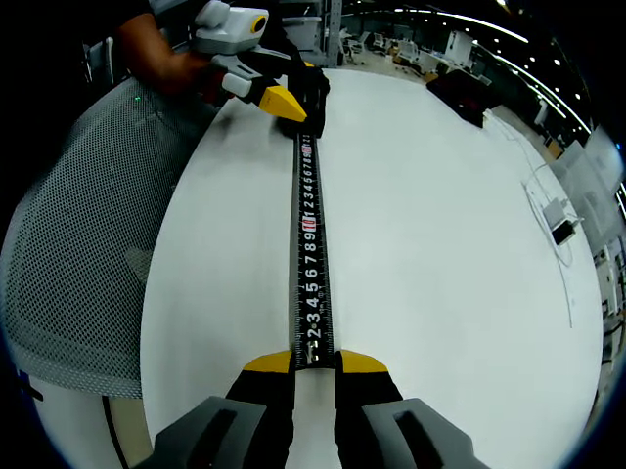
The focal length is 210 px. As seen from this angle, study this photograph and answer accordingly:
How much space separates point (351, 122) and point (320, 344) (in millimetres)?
277

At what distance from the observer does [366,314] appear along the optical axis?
0.461 feet

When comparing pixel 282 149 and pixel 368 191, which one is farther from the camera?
pixel 282 149

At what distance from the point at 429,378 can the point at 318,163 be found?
0.216 meters

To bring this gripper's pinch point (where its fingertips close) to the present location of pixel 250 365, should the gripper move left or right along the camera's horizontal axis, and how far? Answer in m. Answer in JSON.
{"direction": "left", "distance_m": 0.033}

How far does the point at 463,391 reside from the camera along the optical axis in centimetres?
10.9

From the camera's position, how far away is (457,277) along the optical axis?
15.4 cm

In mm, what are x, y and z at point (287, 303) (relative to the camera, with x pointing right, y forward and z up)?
(-20, 142, -39)

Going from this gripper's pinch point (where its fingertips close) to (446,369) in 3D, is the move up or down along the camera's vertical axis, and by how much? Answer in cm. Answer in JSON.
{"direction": "down", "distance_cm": 3.5}

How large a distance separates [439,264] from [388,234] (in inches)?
2.14

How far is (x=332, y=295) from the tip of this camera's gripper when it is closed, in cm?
3.6

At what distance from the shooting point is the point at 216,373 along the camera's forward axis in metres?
0.116

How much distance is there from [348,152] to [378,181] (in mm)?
51

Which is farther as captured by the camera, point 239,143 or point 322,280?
point 239,143

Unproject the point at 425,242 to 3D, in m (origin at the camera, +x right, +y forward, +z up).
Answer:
(0.100, 0.168, 0.005)

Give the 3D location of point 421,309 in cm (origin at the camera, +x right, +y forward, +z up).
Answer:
(8.3, 14.2, -4.7)

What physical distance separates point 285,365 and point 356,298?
7.8cm

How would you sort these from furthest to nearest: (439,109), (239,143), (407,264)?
1. (439,109)
2. (239,143)
3. (407,264)

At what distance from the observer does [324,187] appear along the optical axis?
0.626 ft

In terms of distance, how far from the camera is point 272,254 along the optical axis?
0.159 meters

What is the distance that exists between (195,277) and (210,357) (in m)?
0.064

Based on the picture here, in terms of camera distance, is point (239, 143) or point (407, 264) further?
point (239, 143)

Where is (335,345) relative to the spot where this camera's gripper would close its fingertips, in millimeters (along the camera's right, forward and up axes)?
(10, 5, -4)

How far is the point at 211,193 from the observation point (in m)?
0.186

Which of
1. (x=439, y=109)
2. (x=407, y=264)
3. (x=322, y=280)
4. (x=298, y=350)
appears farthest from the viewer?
(x=439, y=109)

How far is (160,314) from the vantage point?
0.430 feet

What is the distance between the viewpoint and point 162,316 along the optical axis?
0.428 ft
